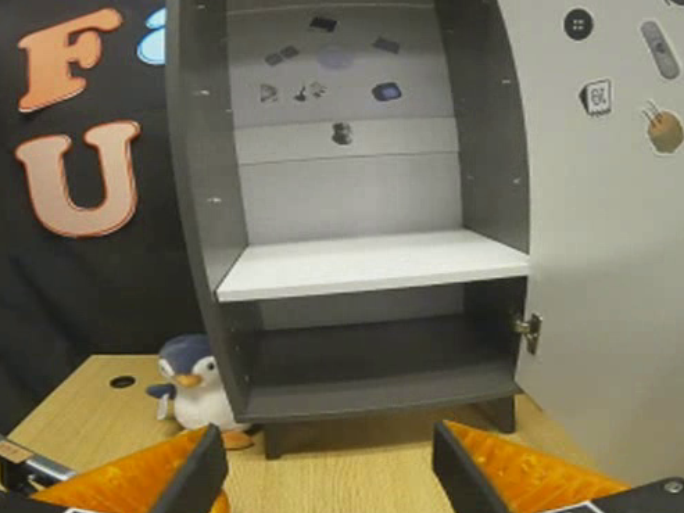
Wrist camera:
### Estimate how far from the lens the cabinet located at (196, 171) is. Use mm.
It's about 476 mm away.

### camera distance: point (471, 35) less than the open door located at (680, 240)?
No.

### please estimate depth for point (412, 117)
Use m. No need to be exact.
It's about 0.78 m away.

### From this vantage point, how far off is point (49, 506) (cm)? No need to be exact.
Its depth is about 6 cm.

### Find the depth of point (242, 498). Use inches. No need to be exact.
It's roughly 19 in from the lens.

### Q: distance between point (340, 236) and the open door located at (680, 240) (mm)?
The distance is about 627 mm.

